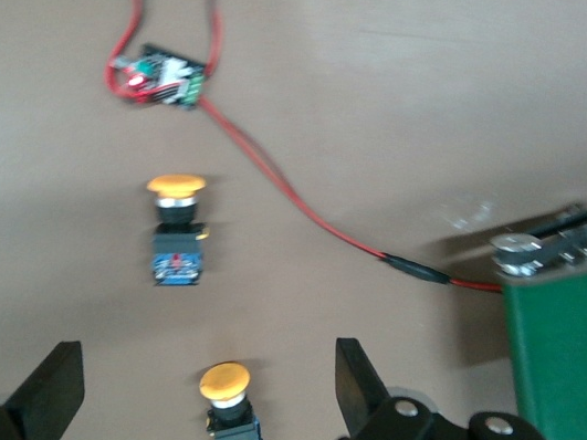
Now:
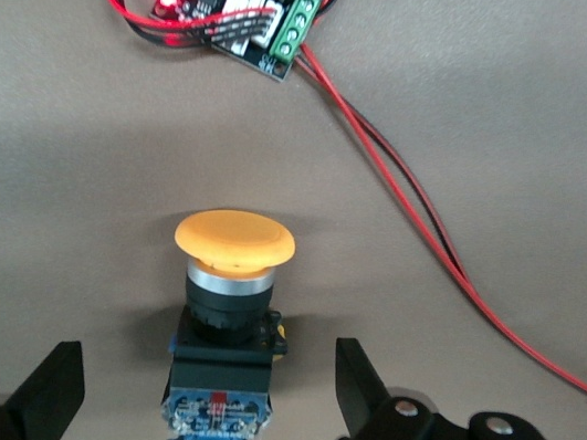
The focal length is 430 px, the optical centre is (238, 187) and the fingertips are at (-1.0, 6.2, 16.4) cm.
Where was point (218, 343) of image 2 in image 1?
[174, 231]
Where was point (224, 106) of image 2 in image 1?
[166, 126]
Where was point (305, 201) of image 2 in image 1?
[209, 167]
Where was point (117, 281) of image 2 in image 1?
[123, 216]
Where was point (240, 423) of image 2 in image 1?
[188, 270]
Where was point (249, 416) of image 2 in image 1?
[192, 265]
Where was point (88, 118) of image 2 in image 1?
[102, 138]
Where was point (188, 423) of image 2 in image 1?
[163, 272]
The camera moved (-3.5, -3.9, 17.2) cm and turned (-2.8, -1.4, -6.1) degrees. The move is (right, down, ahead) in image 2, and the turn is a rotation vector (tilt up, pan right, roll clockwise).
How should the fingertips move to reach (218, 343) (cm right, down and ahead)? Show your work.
Same point in image 1: (174, 231)
Lens distortion: small
With the camera's turn undone = (174, 231) rotated by (2.8, 1.4, 6.1) degrees = (182, 203)
Shift in y = 203 - 343 = -140 px
Pixels from centre = 203 - 187 = 16 px
Depth = (focal length * move down - pixels from centre * move ahead) / shift = (430 * (-3.9) - 16 * 17.2) / (-140) = (-1677 - 275.2) / (-140) = -1952.2 / (-140) = 13.9 cm
Right of the camera = (x - centre x) * depth / focal length = (218 - 238) * 13.9 / 430 = -0.6 cm
Down from the camera = (y - centre y) * depth / focal length = (343 - 187) * 13.9 / 430 = 5.0 cm
Offset = (right, down, depth) - fingertips = (-0.6, 5.0, 13.9) - (-1.0, 6.2, 16.4) = (0.4, -1.2, -2.5) cm
Between the fingers? maybe
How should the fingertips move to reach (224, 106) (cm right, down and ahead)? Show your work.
Same point in image 1: (166, 126)
Lens distortion: small
With the camera's turn undone = (166, 126) rotated by (2.8, 1.4, 6.1) degrees = (184, 98)
Shift in x = 184 - 224 = -40 px
Pixels from centre = 184 - 238 = -54 px
Depth = (focal length * move right - pixels from centre * move ahead) / shift = (430 * (-3.5) - (-54) * 17.2) / (-40) = (-1505 - (-928.8)) / (-40) = -576.2 / (-40) = 14.4 cm
Right of the camera = (x - centre x) * depth / focal length = (224 - 238) * 14.4 / 430 = -0.5 cm
Down from the camera = (y - centre y) * depth / focal length = (106 - 187) * 14.4 / 430 = -2.7 cm
Offset = (right, down, depth) - fingertips = (-0.5, -2.7, 14.4) - (-1.0, 6.2, 16.4) = (0.5, -8.9, -2.0) cm
Between the fingers? no
